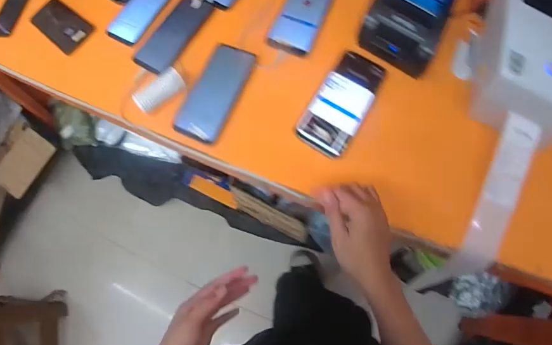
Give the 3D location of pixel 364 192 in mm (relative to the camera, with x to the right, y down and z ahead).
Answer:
(104, 25, 453)

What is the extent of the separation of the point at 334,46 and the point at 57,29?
0.54 m

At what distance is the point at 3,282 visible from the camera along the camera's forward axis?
135.3 centimetres

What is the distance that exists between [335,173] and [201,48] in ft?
0.99

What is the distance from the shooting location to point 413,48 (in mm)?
557

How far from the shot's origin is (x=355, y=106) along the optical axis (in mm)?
577

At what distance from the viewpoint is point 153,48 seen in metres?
0.63

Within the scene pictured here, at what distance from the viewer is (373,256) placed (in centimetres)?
40.8

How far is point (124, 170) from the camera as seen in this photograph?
4.189ft

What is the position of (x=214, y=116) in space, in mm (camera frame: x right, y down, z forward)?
(-93, -84, 587)

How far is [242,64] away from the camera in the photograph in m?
0.61

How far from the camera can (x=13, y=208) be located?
1277 millimetres

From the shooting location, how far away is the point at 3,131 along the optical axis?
117.6 cm

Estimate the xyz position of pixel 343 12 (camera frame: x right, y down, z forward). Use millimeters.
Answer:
(124, -264, 626)
